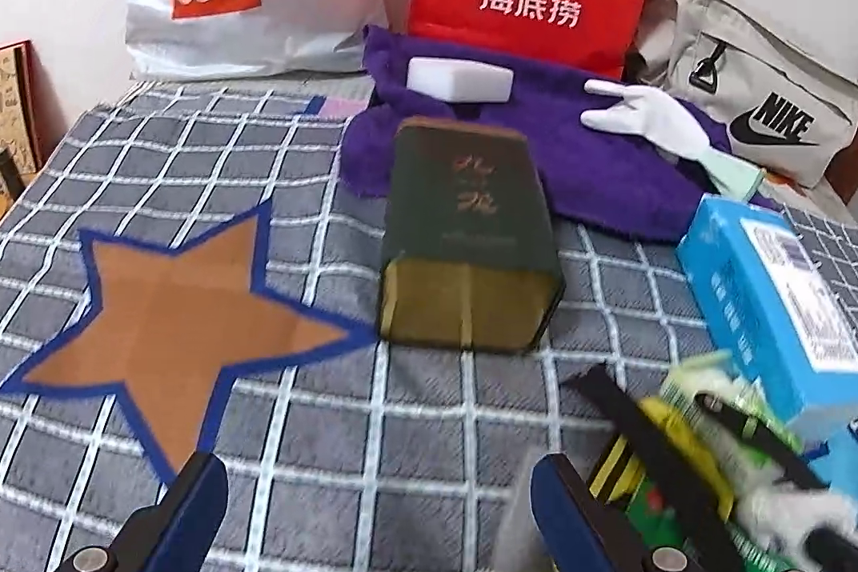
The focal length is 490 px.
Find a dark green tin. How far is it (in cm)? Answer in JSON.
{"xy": [468, 241], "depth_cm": 20.3}
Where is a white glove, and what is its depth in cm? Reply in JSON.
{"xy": [644, 113], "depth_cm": 35.8}
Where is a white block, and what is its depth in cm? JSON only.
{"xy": [460, 81], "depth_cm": 34.7}
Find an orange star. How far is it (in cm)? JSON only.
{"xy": [180, 329], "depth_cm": 23.8}
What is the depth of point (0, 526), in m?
0.161
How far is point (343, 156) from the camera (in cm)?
30.0
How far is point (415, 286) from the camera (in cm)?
21.2
